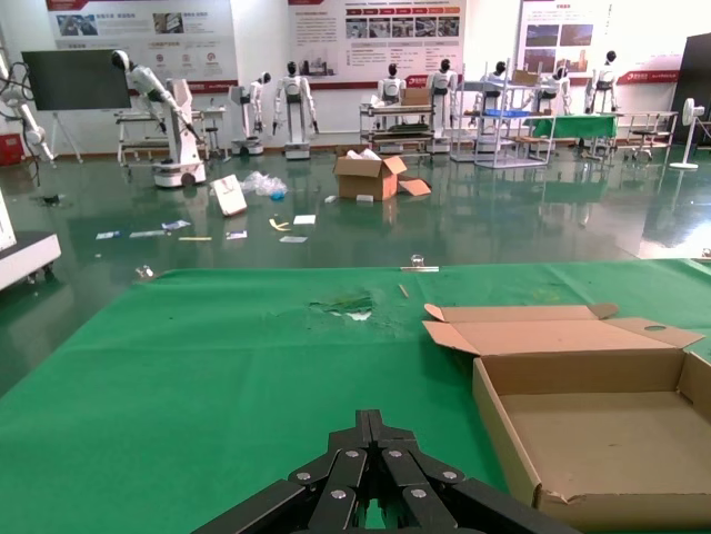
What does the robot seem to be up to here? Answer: The gripper is poised over a table beside an open cardboard box, perhaps about to pack something, though no item is in its grasp.
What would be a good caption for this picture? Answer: Gripper over a green table in a robot workshop
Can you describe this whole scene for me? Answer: A black gripper reaches over a table covered in green cloth, with an open cardboard box on the right. Behind it is a shiny green floor with scattered litter and another cardboard box. Several white humanoid-style robots stand near workbenches and shelves along a wall hung with posters.
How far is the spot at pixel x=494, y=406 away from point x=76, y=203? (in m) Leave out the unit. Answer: 4.71
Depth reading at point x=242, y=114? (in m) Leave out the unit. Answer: 5.59
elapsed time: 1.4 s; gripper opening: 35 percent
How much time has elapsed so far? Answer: The elapsed time is 1.4 s.
